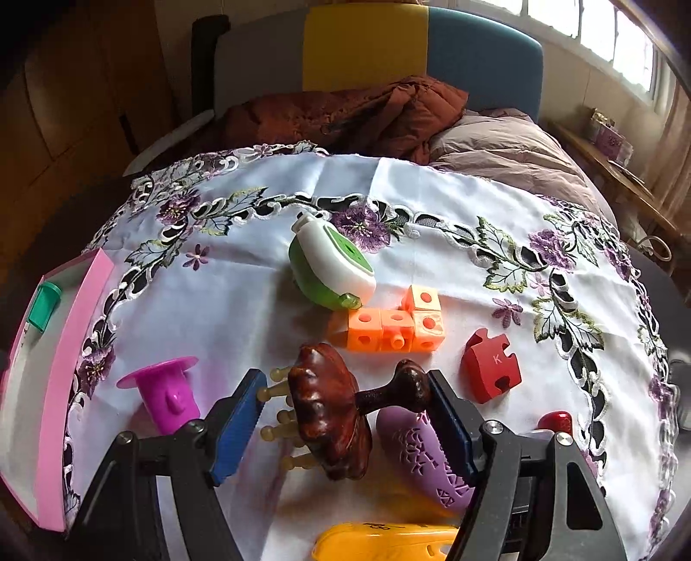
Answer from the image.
Query: Please tell me the depth of the spot at column 159, row 246 as seen from the camera. Give it in cm.
Result: 23.4 centimetres
Query: Please tell me the depth of the spot at column 411, row 494 as seen from the camera. Give it in cm.
Result: 10.5 centimetres
Query: Please tell me the depth of the spot at column 349, row 305 as seen from the camera. Give it in cm.
Result: 15.6 centimetres
Query: Please tell me the depth of the spot at column 347, row 383 as seen from the camera. Give it in cm.
Result: 10.6 centimetres
Query: Please tell me the depth of the spot at column 530, row 237 as seen from the camera. Give it in cm.
Result: 22.7 centimetres
Query: Please tell me the depth of the spot at column 170, row 497 as seen from the camera. Give it in cm.
Result: 10.3 centimetres
